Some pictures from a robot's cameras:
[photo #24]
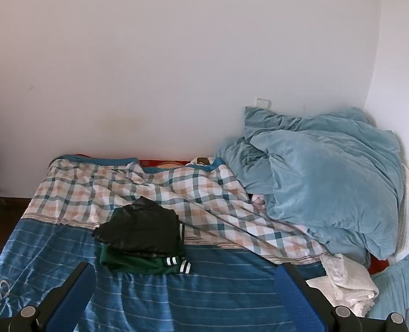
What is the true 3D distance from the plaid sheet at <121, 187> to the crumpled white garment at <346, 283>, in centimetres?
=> About 127.2 cm
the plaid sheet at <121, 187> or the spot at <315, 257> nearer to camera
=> The spot at <315, 257>
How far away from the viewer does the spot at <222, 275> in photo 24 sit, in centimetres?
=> About 88.9 cm
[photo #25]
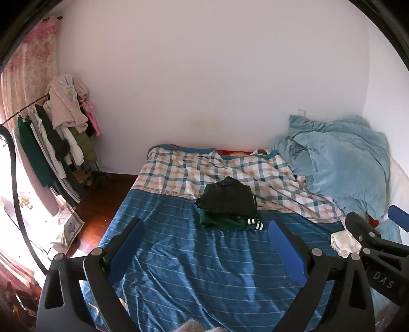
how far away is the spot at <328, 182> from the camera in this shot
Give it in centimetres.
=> About 76.0 cm
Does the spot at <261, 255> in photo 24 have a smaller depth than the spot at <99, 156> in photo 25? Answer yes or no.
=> Yes
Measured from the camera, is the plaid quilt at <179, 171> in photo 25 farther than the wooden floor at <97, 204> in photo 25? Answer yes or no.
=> No
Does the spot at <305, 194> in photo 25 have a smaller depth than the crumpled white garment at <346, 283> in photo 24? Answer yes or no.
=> No
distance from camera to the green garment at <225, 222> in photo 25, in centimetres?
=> About 78.8 cm
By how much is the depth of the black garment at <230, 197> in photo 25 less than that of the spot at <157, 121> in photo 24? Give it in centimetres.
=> 42.7 cm
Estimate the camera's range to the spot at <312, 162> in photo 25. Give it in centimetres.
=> About 91.6 cm
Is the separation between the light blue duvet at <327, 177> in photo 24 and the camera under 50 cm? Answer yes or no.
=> No
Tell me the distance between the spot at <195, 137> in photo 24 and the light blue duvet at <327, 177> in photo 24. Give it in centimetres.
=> About 81.6 cm
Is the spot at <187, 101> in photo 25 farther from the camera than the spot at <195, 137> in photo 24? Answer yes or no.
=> No
